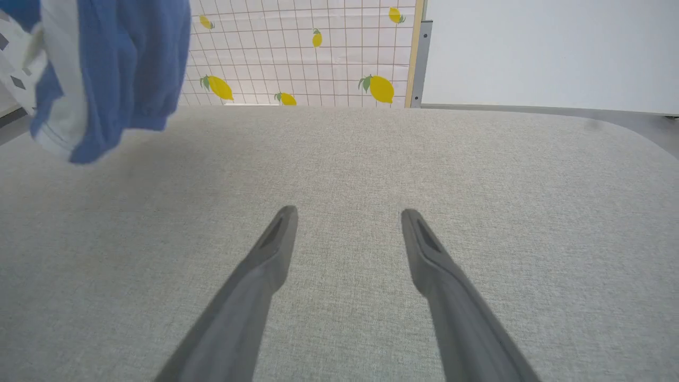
distance from the surface at (61, 275) to the white board at pixel (531, 47) is roughly 1.197 metres
From the viewpoint of this photo, the white board at pixel (531, 47) is 0.843 metres away.
Along the camera's viewing axis, the surface at (434, 24) is 0.848 metres out.
The surface at (538, 98) is at a depth of 0.945 metres.
From the lens, the surface at (61, 275) is about 0.204 metres away.
Checking the surface at (52, 214) against the surface at (376, 358), the one with less depth is the surface at (376, 358).
